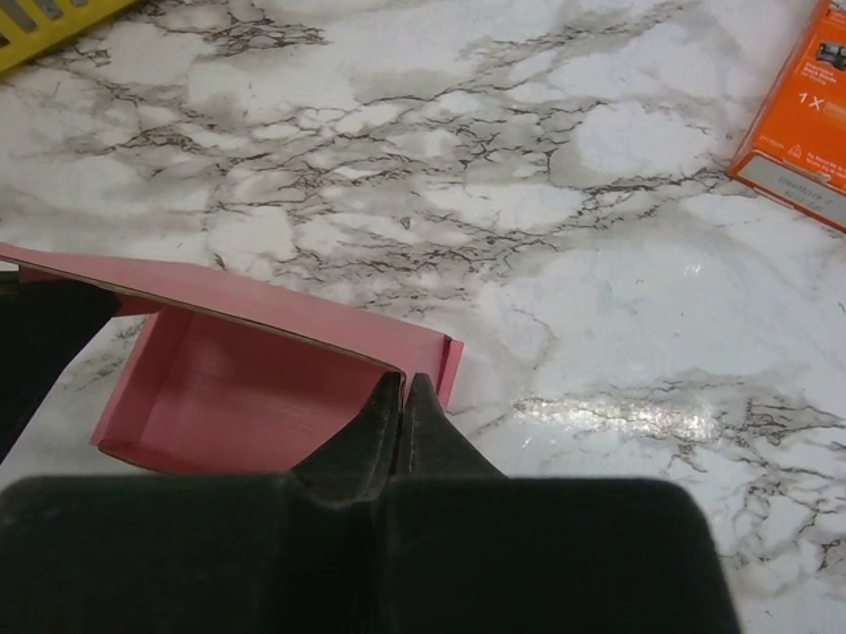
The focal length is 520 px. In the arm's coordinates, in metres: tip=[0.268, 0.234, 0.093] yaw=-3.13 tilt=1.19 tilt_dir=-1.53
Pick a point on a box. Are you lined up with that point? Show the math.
Box: pixel (791, 155)
Spot straight below the gripper: (428, 421)
Gap right in the picture ≈ 0.161 m
Gap up in the picture ≈ 0.107 m
Picture right, in the arm's axes = (cos(yaw), sin(yaw)) = (cos(-3.13), sin(-3.13)) = (-1.000, -0.012)
Picture up, in the arm's axes = (-sin(yaw), cos(yaw)) = (0.012, -1.000)
Move = gap right · picture right + gap up · picture up = 0.161 · (-1.000, -0.012) + 0.107 · (0.012, -1.000) = (-0.160, -0.109) m
New position = tip + move = (0.268, 0.234) + (-0.160, -0.109) = (0.108, 0.125) m
Length of the move = √((-0.160)² + (-0.109)²) = 0.194 m
Lined up (within 0.02 m)? 0.194 ≥ 0.02, so no
